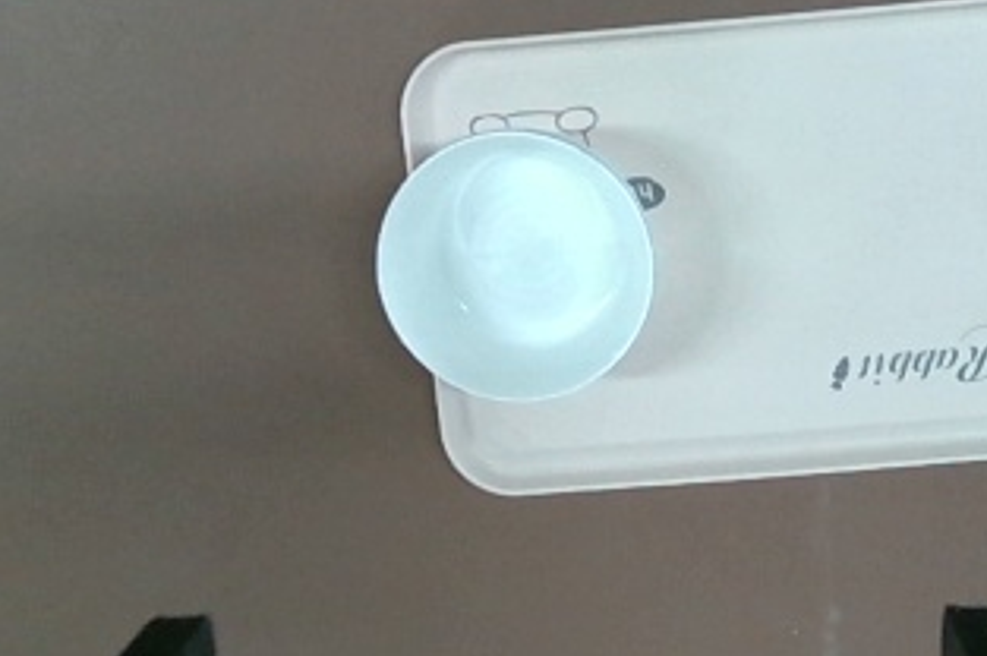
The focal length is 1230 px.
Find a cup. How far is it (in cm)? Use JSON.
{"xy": [515, 244], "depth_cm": 56.4}
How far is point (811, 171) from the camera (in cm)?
57.0
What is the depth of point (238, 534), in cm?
60.8
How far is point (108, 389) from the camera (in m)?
0.597
